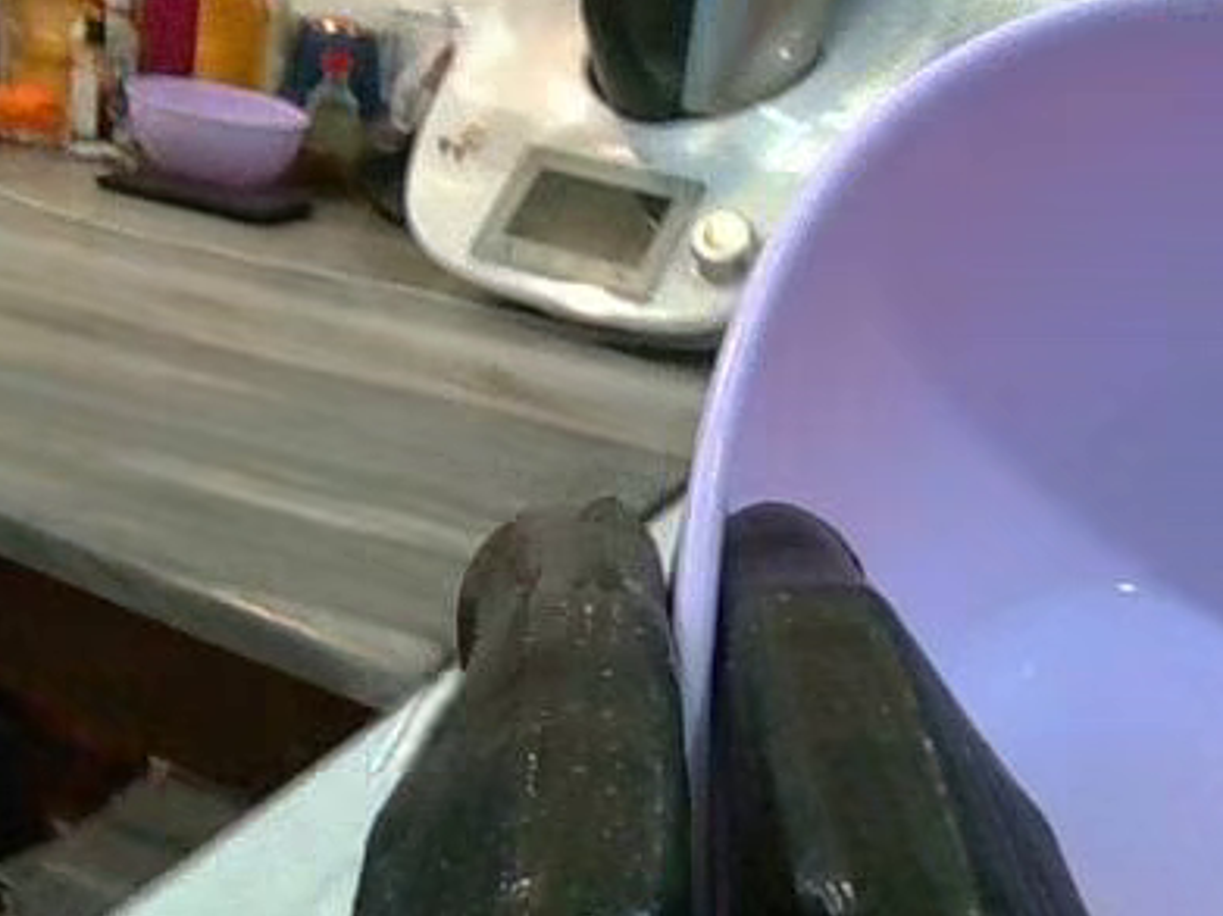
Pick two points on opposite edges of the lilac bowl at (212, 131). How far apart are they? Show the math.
Real size: about 12.8 cm
Endpoints: (129, 115), (298, 149)
Size in pixels = sqrt((298 - 129)^2 + (149 - 115)^2) = 172 px
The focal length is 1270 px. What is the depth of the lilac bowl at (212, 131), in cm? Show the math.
Depth = focal length * real size / size in pixels = 1270 * 12.8 / 172 = 94.5 cm
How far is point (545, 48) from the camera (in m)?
0.813
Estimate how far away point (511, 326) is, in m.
0.739
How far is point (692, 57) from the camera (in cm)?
74.1
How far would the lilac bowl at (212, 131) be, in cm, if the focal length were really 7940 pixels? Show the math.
Depth = focal length * real size / size in pixels = 7940 * 12.8 / 172 = 590.9 cm
